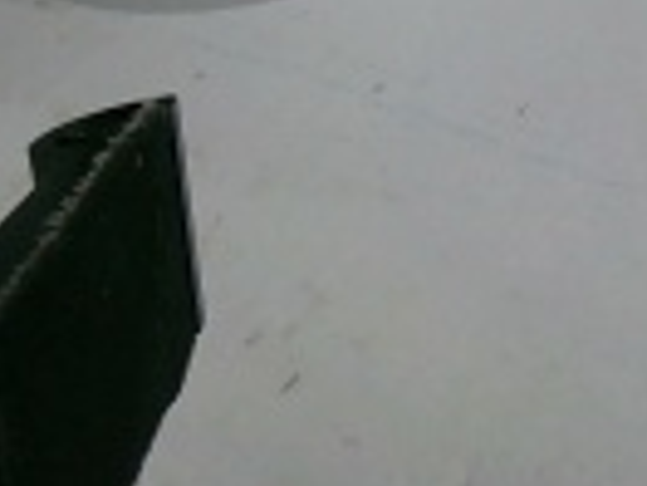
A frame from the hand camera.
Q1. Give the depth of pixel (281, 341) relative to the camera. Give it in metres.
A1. 0.219m

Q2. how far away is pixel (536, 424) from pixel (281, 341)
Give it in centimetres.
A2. 5.6cm

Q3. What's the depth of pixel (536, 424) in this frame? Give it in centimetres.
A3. 19.2cm

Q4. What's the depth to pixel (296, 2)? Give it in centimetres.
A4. 30.1cm

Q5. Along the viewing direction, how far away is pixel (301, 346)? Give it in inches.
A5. 8.5in

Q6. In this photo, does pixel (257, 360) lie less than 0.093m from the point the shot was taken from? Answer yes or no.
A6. No

